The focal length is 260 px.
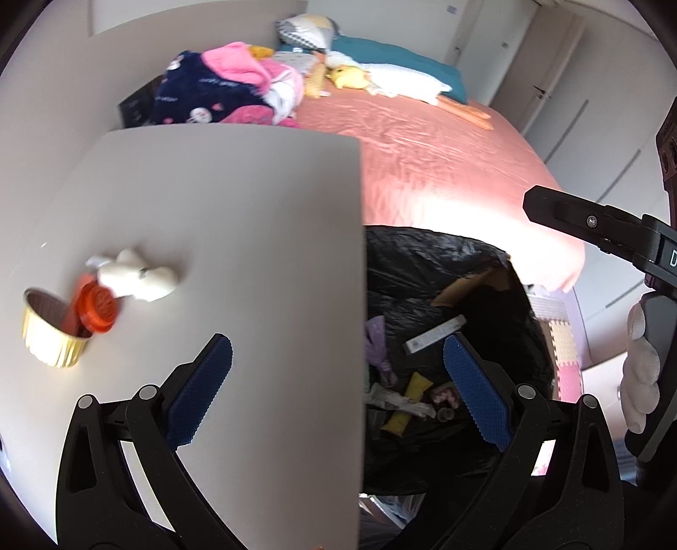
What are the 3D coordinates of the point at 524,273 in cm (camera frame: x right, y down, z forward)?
(94.0, 1.8, 109.5)

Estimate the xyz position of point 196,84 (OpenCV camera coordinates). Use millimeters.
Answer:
(-293, -378, 373)

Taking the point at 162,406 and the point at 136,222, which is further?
the point at 136,222

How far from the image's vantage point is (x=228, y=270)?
0.217m

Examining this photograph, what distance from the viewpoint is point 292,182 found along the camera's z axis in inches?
11.36

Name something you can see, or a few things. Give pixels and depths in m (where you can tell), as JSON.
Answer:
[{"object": "white cabinet", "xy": [220, 203], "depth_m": 0.254}, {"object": "gold foil cup", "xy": [51, 336]}, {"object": "orange cap", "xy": [98, 309]}, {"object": "black bag", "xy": [427, 262], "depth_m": 0.439}]

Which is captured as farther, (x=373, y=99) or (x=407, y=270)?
(x=373, y=99)

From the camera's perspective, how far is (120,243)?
0.204 meters

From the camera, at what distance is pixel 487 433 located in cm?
6.1

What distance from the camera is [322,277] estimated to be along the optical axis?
23.4cm

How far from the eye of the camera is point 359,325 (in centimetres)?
21.8

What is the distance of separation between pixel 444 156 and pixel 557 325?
50.74 inches

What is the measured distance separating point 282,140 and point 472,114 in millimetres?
1513

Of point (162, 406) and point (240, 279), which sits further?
point (240, 279)

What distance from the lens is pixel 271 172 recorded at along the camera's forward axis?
11.53 inches

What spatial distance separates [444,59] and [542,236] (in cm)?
244.2

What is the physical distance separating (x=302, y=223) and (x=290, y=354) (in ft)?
0.431

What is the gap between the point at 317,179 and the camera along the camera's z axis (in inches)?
11.81
